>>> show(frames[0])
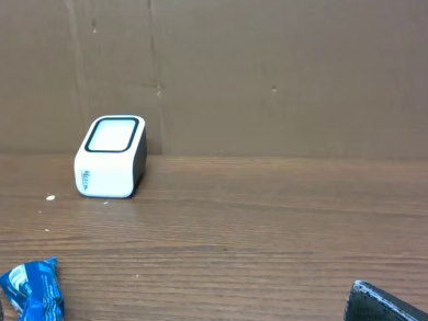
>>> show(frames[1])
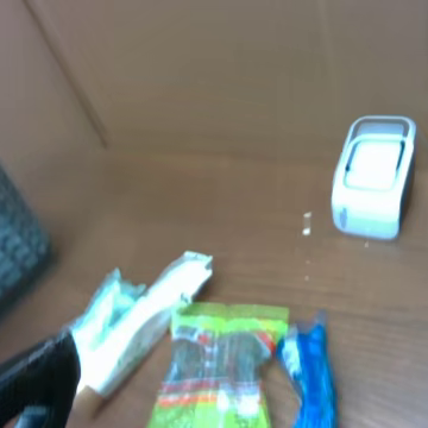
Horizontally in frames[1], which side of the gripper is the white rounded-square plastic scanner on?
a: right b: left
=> a
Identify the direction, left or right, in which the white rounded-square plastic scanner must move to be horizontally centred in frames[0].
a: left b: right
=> b
